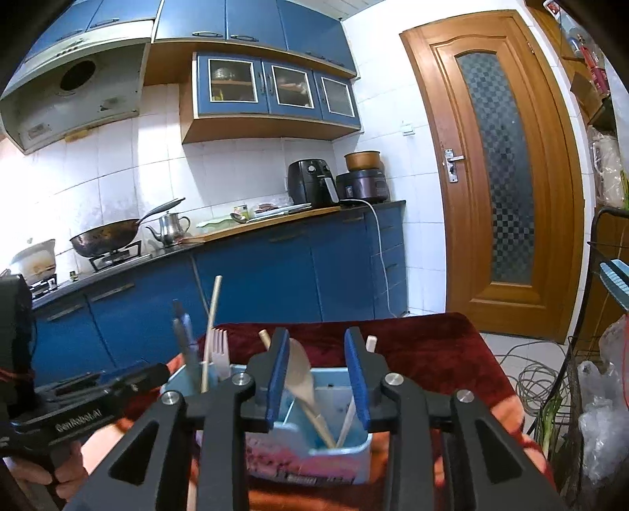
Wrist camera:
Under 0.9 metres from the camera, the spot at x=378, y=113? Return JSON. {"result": false}
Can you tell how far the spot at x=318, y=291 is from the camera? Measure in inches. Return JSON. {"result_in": 41.1}
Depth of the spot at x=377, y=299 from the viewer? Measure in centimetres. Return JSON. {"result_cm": 134.8}
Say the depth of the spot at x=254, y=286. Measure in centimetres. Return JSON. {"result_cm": 84.1}
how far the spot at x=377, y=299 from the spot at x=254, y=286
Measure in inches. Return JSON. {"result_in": 30.4}
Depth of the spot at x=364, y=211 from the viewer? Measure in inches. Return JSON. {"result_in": 46.6}
